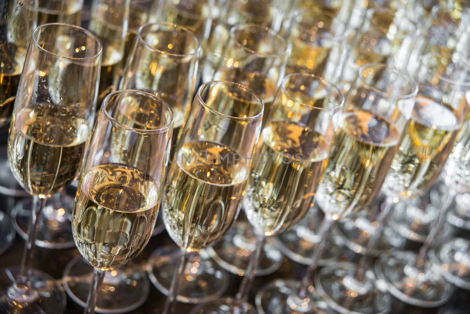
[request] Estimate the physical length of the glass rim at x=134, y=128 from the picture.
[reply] close to 4.6 centimeters
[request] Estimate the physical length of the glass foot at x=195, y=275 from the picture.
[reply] close to 7.1 centimeters
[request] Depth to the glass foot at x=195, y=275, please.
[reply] It's 83.6 centimeters away.
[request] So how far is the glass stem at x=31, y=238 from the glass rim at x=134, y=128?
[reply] About 17.1 centimeters.
